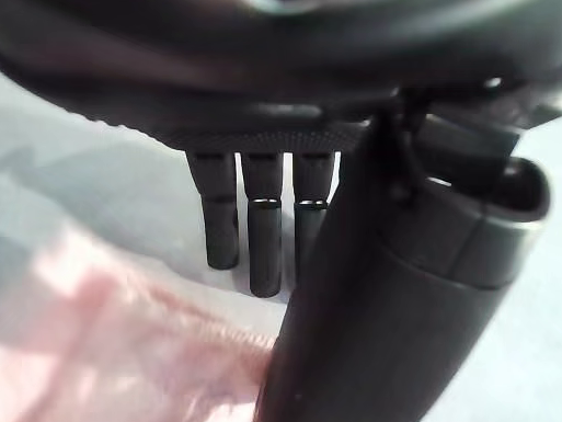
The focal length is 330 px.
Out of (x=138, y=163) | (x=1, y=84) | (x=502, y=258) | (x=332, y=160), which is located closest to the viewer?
(x=502, y=258)

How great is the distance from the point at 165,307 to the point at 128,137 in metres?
0.145

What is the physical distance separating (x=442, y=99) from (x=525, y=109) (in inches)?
0.45

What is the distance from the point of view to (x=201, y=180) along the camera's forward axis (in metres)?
0.139

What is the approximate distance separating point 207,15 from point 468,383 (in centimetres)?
16.8

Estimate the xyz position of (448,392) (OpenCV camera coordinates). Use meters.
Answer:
(0.076, 0.082, 0.139)

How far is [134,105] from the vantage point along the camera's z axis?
0.188ft

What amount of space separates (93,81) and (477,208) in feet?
0.197

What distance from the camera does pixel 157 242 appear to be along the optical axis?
0.202 metres

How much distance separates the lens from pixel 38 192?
0.237 m

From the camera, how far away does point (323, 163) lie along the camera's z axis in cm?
13.7

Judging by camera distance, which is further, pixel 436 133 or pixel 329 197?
pixel 329 197

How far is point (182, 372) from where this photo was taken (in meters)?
0.133

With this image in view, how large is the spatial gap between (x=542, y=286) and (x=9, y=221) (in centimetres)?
31.9

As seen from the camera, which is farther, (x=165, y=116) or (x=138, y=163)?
(x=138, y=163)

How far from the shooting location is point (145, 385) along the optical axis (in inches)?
5.20

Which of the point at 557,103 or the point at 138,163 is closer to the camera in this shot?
the point at 557,103

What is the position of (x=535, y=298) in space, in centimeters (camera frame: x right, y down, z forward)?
(12.4, 4.3, 15.0)

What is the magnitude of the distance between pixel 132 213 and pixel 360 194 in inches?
7.57

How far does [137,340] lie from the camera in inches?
5.65

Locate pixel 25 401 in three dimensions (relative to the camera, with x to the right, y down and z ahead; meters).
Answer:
(-0.101, 0.076, 0.133)

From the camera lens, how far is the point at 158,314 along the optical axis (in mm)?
150

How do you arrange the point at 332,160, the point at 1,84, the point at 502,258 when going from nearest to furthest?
the point at 502,258 < the point at 332,160 < the point at 1,84
